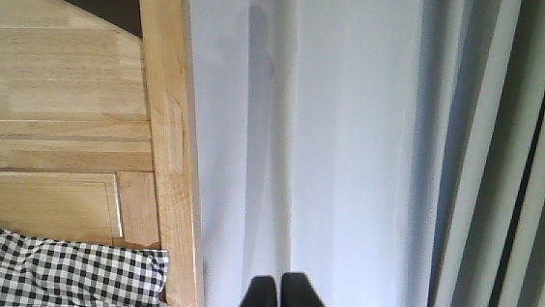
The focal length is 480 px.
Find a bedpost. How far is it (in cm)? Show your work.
Position in the image: (170, 169)
Edge pixels: (154, 179), (197, 176)
Size in the image = √((197 - 154)² + (179 - 176)²) = 43 px
Physical size ≈ 7.0 cm
Depth = focal length · physical size / size in the image = 480 · 7.0 / 43 = 78.1 cm
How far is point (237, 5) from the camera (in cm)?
82.7
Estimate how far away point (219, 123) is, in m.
0.91
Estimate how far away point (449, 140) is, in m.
0.99
